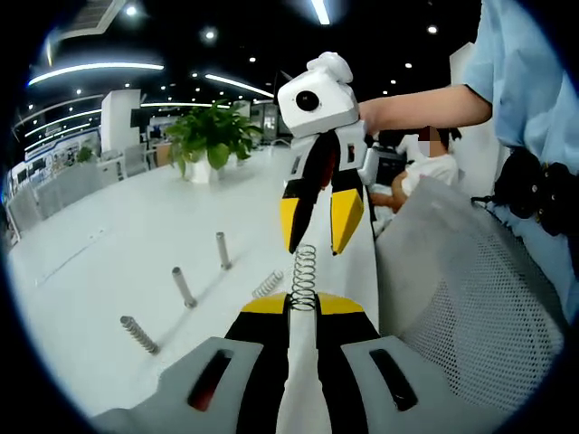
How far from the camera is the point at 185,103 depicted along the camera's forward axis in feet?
14.242

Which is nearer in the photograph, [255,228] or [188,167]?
[255,228]

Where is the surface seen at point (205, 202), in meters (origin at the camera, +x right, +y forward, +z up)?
(-0.254, 0.491, 0.023)

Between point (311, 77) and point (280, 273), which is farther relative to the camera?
point (280, 273)

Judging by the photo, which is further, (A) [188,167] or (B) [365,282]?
(A) [188,167]

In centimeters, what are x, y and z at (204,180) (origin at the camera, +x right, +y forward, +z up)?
(-33.9, 64.1, 11.1)

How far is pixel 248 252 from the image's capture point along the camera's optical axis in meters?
0.305

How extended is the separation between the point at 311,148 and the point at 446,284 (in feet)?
0.746

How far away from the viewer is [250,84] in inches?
182.16

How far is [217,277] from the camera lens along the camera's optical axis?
0.244m

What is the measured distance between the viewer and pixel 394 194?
962 mm

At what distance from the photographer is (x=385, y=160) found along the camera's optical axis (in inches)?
98.74

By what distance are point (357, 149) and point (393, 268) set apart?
0.198 m

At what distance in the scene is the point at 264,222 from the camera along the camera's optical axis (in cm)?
40.2

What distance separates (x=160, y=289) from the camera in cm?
20.0

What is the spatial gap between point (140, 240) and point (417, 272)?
494 millimetres

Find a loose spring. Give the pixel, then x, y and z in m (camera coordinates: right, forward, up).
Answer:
[267,283], at (-0.038, 0.232, -0.094)

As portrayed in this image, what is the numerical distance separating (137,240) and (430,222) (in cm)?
53.0
